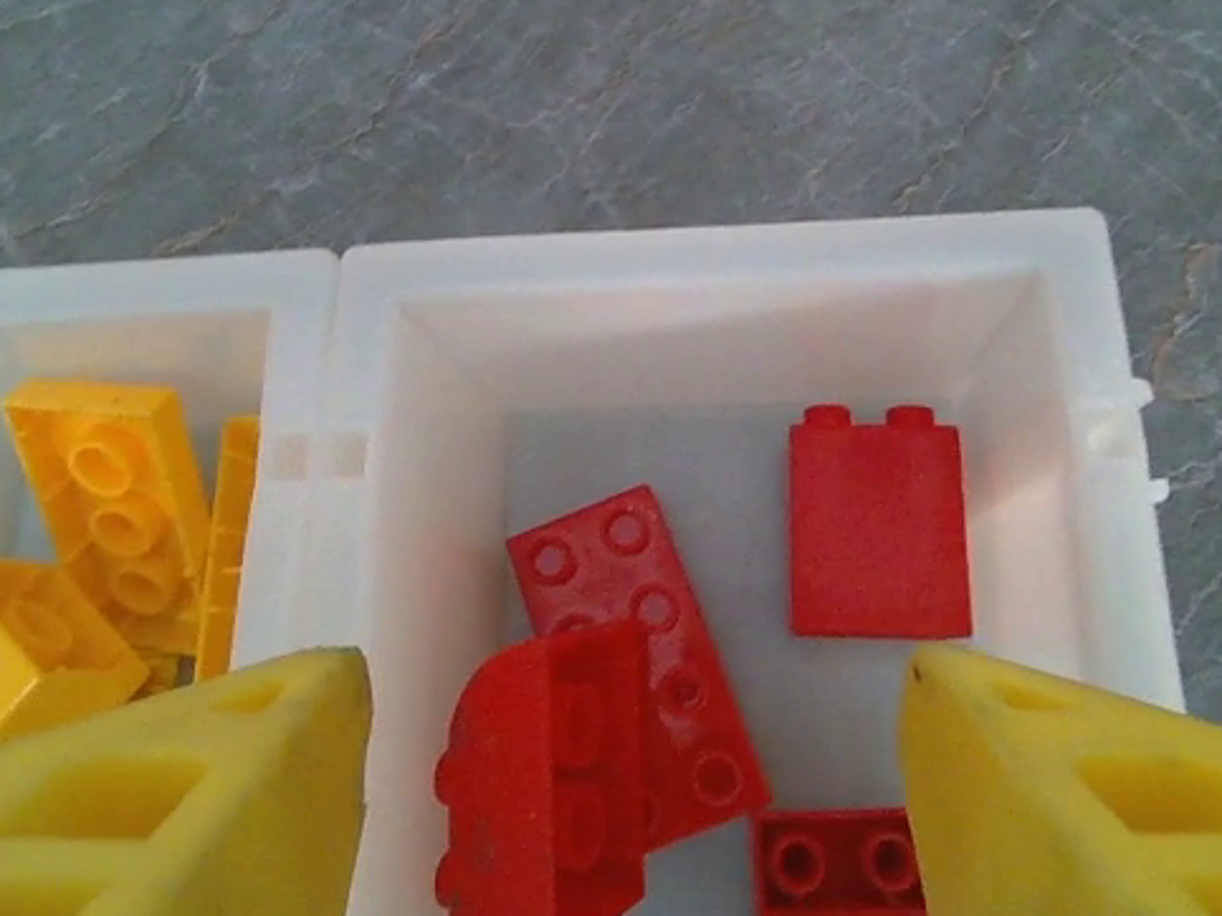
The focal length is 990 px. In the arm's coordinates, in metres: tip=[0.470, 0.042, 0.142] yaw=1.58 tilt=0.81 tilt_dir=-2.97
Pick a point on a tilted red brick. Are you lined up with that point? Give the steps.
Tilted red brick: at (547, 788)
Spot straight below the gripper: (722, 688)
Error right in the picture ≈ -0.023 m
Error up in the picture ≈ -0.014 m
Picture right, in the arm's axes = (cos(yaw), sin(yaw)) = (cos(1.58), sin(1.58)) = (-0.009, 1.000)
Picture up, in the arm's axes = (-sin(yaw), cos(yaw)) = (-1.000, -0.009)
Move = error right × picture right + error up × picture up = -0.023 × (-0.009, 1.000) + (-0.014) × (-1.000, -0.009) = (0.014, -0.023) m
Target = tip + move = (0.470, 0.042) + (0.014, -0.023) = (0.484, 0.019) m
Length of the move = √(0.014² + (-0.023)²) = 0.027 m
Lined up (within 0.02 m)? 0.027 ≥ 0.02, so no
